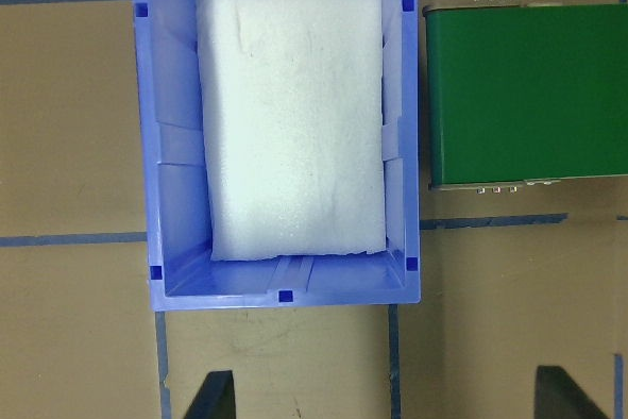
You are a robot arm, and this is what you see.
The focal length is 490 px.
<question>How much farther forward along the approach axis is the blue bin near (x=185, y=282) than the fingertips?</question>
<answer>Roughly 0.238 m.</answer>
<question>Does reaching the blue bin mean moving the hand left or right?</question>
<answer>left</answer>
<question>How far should the end effector advance along its axis to be level with the white foam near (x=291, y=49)?</question>
<answer>0.320 m more.</answer>
